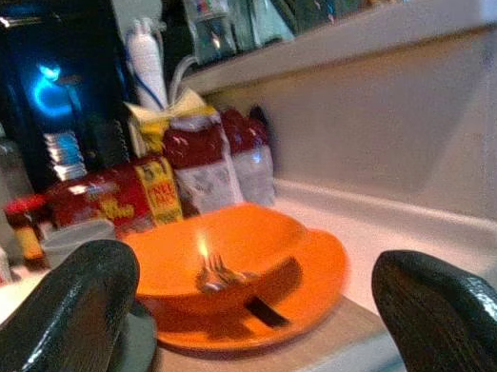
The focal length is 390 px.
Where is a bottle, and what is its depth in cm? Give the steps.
Location: (208, 12)
Endpoints: (191, 30), (231, 24)
Size in the image = √((231 − 191)² + (30 − 24)²) = 40 px
True size ≈ 8.2 cm
Distance = focal length × true size ÷ size in the image = 390 × 8.2 ÷ 40 = 79.9 cm
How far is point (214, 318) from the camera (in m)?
0.355
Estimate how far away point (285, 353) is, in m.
0.301
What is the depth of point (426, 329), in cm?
7.9
